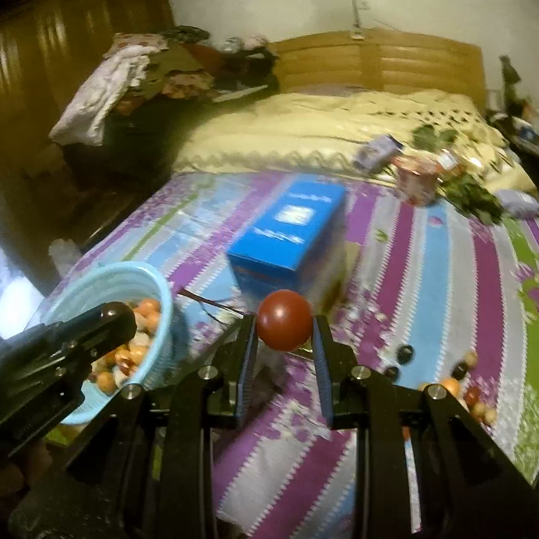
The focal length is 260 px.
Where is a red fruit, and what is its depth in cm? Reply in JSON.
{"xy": [283, 326], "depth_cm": 10.8}
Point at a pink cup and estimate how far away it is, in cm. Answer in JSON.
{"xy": [417, 181], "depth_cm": 52.8}
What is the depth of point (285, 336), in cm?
10.9
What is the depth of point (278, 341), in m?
0.110
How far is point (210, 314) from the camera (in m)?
0.447
